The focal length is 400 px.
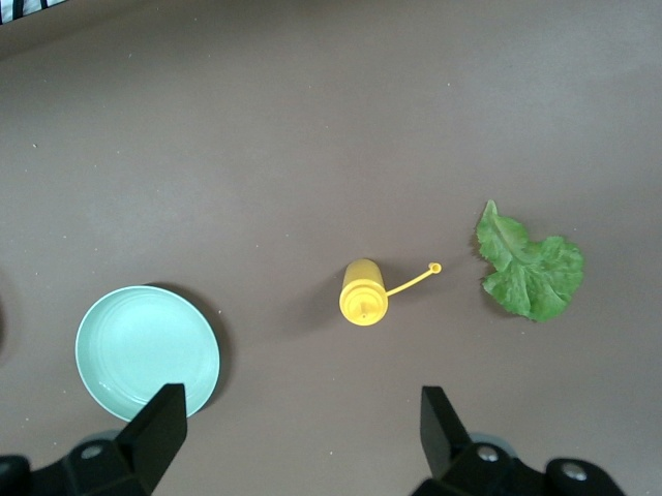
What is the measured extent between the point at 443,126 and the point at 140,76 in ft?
1.290

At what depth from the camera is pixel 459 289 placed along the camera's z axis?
0.527 m

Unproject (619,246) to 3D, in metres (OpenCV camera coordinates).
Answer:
(0.367, -0.004, 0.509)

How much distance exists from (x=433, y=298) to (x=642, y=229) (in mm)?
277

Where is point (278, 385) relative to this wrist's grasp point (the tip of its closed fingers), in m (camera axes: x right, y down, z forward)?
(-0.066, 0.131, 0.394)

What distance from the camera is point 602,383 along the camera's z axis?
1.751 ft

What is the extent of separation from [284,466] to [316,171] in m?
0.422

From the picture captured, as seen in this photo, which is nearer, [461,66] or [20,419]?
[461,66]

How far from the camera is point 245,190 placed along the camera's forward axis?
52.4 centimetres

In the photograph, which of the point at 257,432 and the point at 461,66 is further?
the point at 257,432

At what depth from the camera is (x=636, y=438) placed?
541mm

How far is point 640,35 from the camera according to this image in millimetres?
475

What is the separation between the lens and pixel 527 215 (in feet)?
1.674

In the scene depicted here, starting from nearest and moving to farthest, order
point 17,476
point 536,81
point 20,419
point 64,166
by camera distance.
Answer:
1. point 17,476
2. point 536,81
3. point 64,166
4. point 20,419

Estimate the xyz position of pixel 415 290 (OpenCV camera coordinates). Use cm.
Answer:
(10.8, 5.5, 53.0)

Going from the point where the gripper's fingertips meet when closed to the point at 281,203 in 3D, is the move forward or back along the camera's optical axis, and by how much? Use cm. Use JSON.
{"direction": "forward", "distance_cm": 36.0}

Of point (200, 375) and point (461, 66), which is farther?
point (200, 375)

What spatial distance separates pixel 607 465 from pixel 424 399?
1.923 feet

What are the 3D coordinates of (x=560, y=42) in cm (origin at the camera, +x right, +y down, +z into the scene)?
(27.5, -25.1, 48.1)

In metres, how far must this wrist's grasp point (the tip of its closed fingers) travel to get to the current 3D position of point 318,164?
0.390

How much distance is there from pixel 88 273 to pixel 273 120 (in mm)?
331

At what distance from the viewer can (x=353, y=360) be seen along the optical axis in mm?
547

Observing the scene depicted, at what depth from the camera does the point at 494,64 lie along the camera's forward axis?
48.8cm

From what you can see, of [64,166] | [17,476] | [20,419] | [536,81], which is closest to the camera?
[17,476]

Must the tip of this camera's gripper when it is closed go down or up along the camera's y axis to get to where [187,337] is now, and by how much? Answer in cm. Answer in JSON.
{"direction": "down", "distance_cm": 6.0}

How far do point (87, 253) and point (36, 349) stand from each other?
0.165 m

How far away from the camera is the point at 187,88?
1.675 ft
